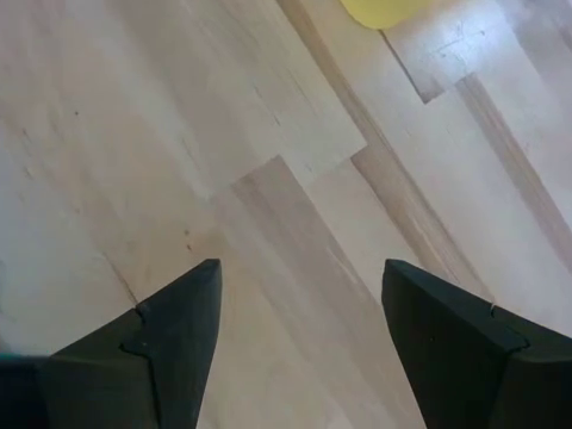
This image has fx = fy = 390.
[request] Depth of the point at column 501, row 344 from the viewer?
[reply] 6.2 cm.
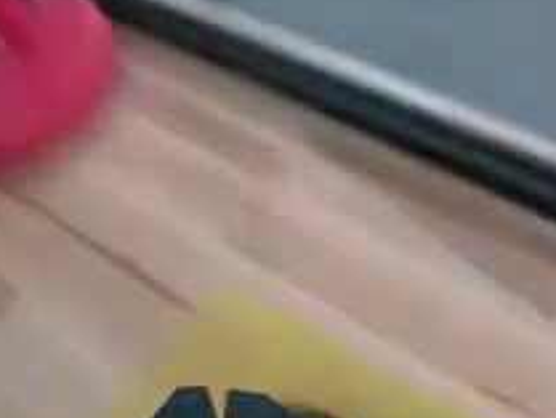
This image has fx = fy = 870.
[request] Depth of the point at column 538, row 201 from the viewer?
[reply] 44.4 cm.
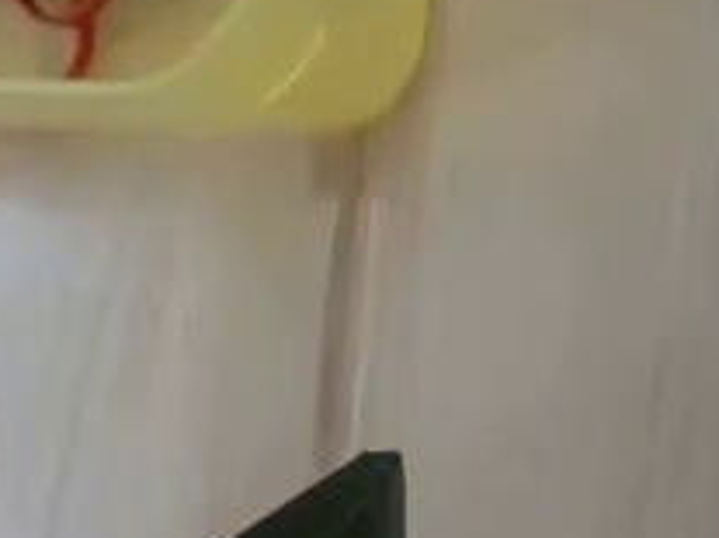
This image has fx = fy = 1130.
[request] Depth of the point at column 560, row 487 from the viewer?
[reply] 18.4 cm.
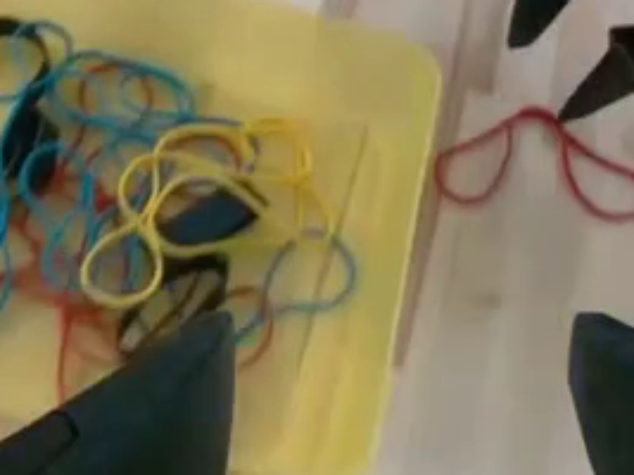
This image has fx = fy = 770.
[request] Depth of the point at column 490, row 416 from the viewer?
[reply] 33.8 cm.
